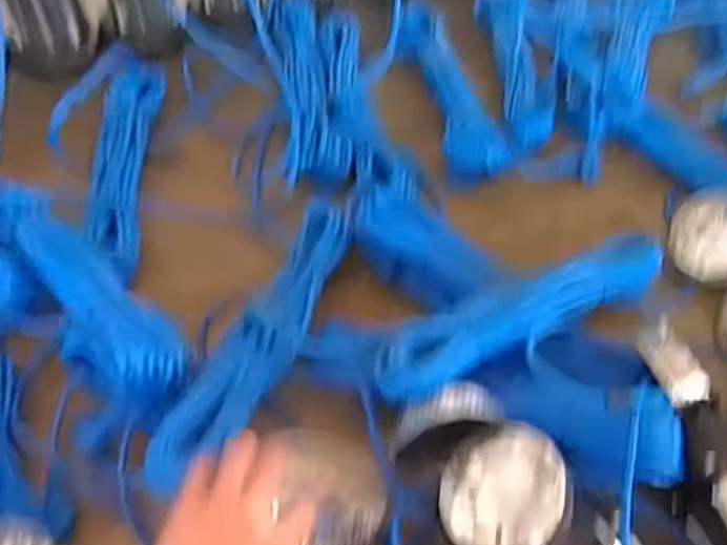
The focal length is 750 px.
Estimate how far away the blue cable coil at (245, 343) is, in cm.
71.3
